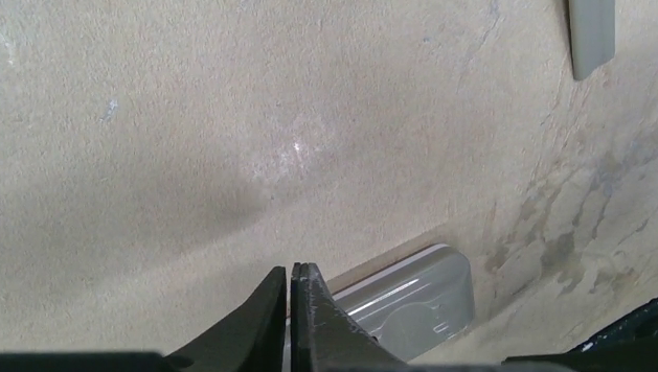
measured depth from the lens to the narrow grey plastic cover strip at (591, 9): 19.5 centimetres
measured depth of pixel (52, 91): 13.2 centimetres
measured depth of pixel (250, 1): 14.6 centimetres
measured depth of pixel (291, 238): 18.2 centimetres
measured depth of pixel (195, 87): 14.8 centimetres
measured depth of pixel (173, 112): 14.8 centimetres
